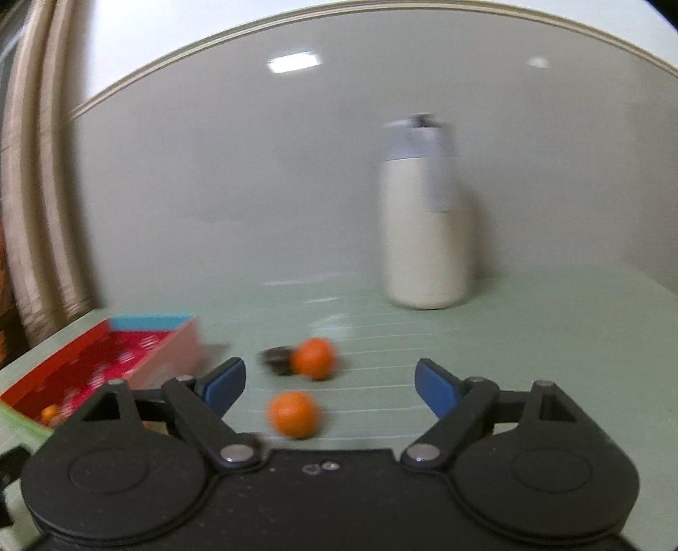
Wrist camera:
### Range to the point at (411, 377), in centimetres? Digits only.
28.7

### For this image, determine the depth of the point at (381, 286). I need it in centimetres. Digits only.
54.9

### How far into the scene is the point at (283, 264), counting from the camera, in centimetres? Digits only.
57.1

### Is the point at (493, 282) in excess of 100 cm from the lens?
no

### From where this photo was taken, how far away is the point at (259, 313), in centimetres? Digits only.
49.2

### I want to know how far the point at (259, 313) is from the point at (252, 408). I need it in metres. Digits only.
0.237

